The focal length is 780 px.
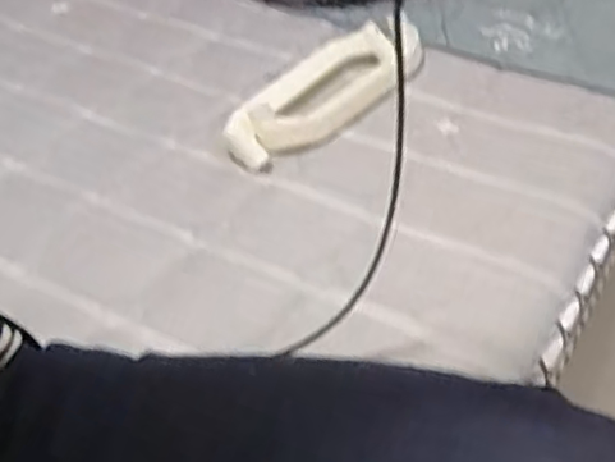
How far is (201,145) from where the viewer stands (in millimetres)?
865

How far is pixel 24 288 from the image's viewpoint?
713mm

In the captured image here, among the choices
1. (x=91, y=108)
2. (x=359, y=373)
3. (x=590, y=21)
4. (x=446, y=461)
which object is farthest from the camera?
(x=590, y=21)

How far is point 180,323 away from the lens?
681 mm

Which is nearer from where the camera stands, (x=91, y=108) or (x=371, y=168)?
(x=371, y=168)

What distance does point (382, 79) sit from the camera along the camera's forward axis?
3.055 feet

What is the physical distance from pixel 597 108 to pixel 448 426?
0.545 m

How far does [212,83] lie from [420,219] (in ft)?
1.140

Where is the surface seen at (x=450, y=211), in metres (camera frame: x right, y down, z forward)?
(0.142, -0.019, 0.767)

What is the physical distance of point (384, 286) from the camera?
69.5 centimetres

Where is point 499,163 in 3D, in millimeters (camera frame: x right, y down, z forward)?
(205, -73, 823)

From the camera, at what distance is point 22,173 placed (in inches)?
32.98

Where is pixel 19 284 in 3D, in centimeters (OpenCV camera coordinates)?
(-25.4, 4.8, 71.6)

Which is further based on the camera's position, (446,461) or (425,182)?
(425,182)

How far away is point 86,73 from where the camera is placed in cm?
100.4

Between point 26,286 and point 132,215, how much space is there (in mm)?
122

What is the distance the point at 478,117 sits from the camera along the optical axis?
89.0cm

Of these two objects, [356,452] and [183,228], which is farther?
[183,228]

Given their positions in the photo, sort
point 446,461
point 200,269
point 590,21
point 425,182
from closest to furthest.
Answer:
point 446,461 < point 200,269 < point 425,182 < point 590,21

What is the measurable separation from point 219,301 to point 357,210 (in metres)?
0.167

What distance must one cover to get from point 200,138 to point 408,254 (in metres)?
0.288

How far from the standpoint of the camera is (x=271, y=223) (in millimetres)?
765

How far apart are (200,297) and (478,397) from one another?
0.285 meters
